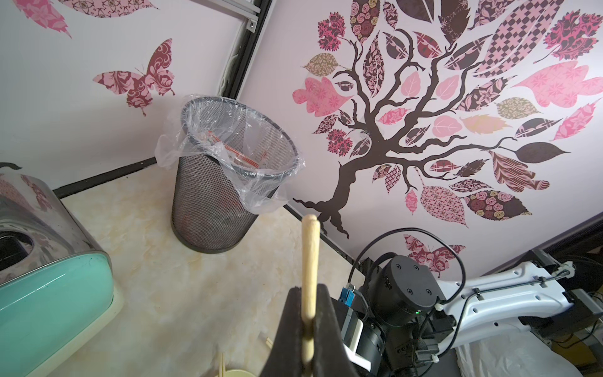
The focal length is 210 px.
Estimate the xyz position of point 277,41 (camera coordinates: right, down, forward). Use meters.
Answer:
(-0.080, -0.401, 0.648)

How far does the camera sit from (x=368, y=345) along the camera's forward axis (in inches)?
9.66

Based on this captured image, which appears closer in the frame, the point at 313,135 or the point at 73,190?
the point at 73,190

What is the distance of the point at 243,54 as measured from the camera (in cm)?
67.3

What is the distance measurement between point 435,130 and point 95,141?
84.0cm

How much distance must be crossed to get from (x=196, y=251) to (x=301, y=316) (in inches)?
19.35

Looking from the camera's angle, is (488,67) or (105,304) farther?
(488,67)

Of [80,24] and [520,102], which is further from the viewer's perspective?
[520,102]

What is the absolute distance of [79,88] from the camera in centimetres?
39.1

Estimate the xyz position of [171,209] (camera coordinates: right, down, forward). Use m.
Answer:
(-0.330, 0.068, 0.523)

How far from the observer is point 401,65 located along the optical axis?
561 mm

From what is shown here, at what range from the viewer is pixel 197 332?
0.389m

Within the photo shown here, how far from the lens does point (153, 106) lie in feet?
1.796

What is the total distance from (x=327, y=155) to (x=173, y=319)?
22.13 inches

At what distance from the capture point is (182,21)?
1.563 feet

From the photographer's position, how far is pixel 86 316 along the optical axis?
0.279 m

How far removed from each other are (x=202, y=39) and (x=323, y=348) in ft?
2.225
